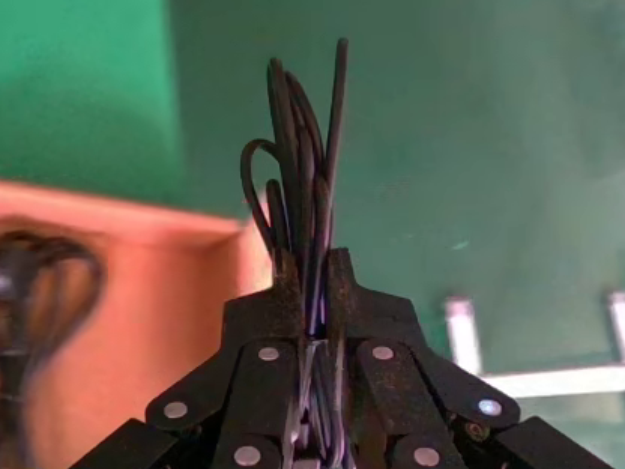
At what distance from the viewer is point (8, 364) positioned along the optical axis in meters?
0.350

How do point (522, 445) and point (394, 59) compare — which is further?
point (394, 59)

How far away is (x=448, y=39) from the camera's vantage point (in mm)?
1772

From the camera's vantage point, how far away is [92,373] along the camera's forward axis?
387mm

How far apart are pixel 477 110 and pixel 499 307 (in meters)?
0.525

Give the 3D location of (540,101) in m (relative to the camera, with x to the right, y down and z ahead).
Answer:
(0.664, -0.388, 1.984)

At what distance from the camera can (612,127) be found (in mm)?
2219

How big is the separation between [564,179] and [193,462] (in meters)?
2.010

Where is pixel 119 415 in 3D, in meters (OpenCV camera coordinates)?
(-0.119, 0.111, 0.391)

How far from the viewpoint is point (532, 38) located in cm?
204.2

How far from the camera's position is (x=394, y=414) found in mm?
98

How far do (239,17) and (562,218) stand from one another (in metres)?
1.091

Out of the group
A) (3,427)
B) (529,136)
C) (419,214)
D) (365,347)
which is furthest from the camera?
(529,136)

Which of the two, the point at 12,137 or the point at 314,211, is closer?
the point at 314,211

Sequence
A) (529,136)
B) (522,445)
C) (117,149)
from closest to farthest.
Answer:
(522,445) → (117,149) → (529,136)

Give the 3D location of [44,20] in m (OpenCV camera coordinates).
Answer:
(-0.179, -0.142, 0.429)

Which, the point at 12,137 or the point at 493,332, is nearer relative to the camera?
the point at 12,137

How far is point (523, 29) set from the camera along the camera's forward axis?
2022mm

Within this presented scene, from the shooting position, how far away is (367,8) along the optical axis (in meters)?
1.599

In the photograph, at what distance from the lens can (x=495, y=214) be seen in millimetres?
1707

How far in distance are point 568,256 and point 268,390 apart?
75.12 inches

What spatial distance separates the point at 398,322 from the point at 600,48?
8.094ft

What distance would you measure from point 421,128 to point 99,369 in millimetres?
1323
